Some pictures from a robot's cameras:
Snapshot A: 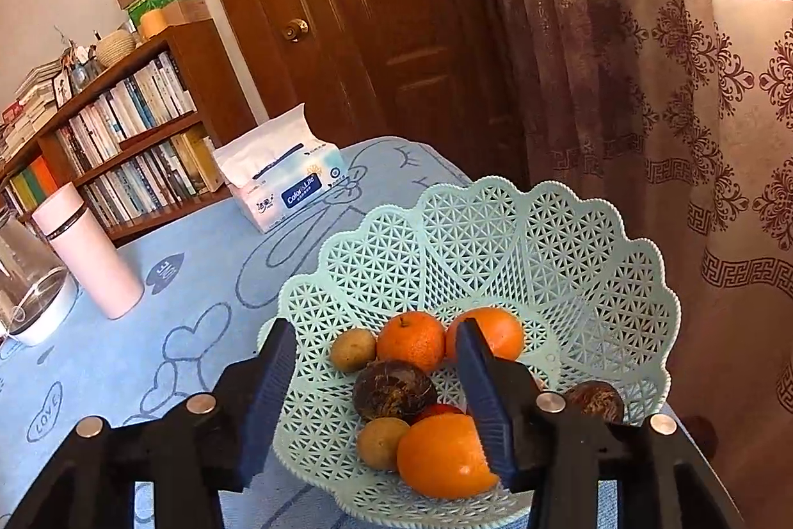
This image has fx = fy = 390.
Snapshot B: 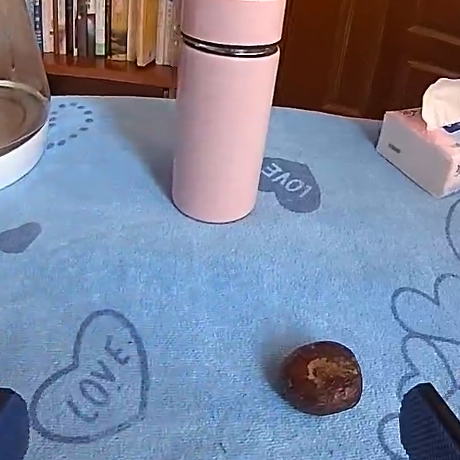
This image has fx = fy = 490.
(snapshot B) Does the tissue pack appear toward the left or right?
Right
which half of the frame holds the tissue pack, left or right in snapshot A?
Left
